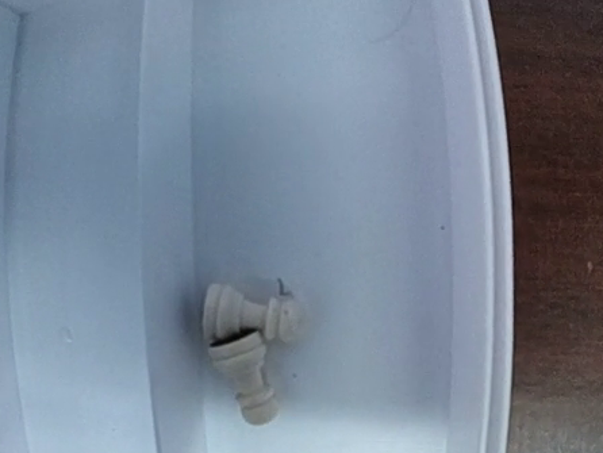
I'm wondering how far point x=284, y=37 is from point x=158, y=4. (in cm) 4.0
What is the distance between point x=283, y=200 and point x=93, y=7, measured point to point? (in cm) 10.6
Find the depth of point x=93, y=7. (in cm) 14.7
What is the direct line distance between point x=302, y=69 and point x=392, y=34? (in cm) 3.0
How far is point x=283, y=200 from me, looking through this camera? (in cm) 13.3
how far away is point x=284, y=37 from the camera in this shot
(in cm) 13.5
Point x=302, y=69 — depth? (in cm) 13.4
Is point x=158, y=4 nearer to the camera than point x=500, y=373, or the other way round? point x=500, y=373
